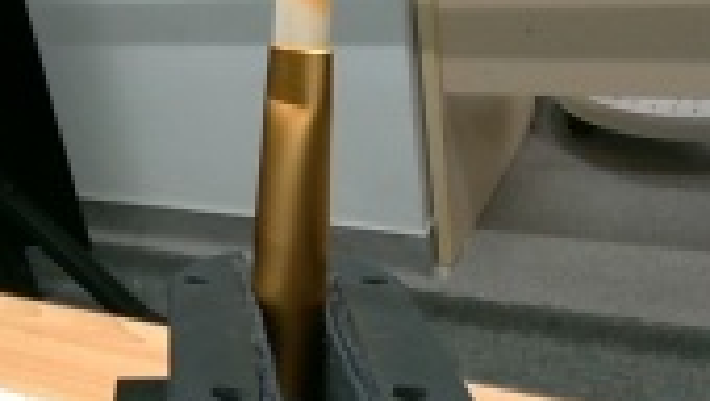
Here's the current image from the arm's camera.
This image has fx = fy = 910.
Query: How far away from the viewer does the spot at pixel column 657, row 277 sit?
Result: About 1.50m.
Query: How far does the spot at pixel column 60, row 77 sit from the spot at pixel column 469, row 27?
Result: About 0.74m.
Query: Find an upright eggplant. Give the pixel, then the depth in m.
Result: Not found.
